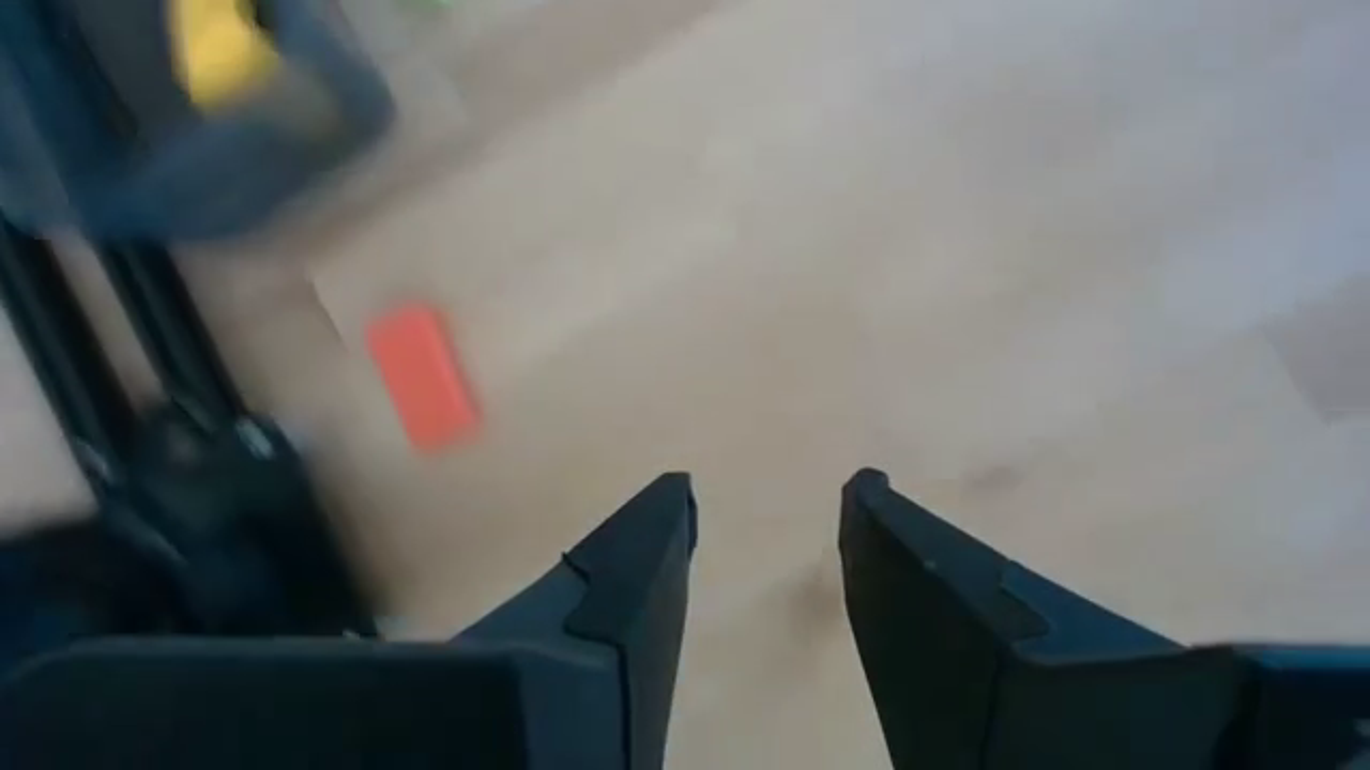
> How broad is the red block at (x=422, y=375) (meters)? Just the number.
0.034
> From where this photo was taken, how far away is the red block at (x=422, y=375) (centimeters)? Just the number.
30.4
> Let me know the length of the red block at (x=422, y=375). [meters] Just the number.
0.067
